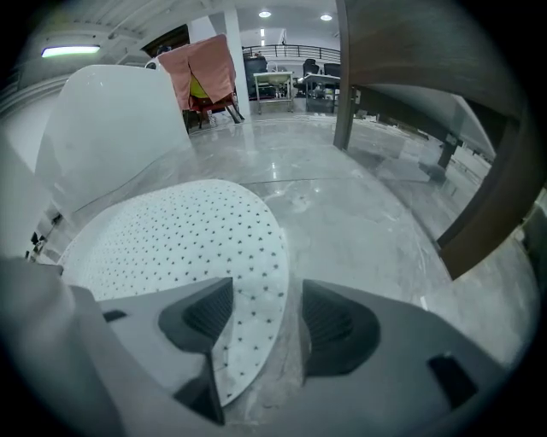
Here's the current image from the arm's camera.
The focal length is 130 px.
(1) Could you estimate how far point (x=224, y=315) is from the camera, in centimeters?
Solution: Point (x=224, y=315) is at a depth of 8 centimeters.
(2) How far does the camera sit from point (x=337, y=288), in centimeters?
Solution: In camera coordinates, point (x=337, y=288) has a depth of 7 centimeters.
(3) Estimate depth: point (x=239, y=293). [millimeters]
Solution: Point (x=239, y=293) lies at roughly 103 millimeters from the camera.
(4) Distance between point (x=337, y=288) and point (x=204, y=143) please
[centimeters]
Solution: The distance separating point (x=337, y=288) and point (x=204, y=143) is roughly 73 centimeters.
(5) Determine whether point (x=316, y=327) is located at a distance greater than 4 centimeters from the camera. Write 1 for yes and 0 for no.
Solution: 1
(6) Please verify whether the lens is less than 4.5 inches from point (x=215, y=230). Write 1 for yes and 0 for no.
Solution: 0
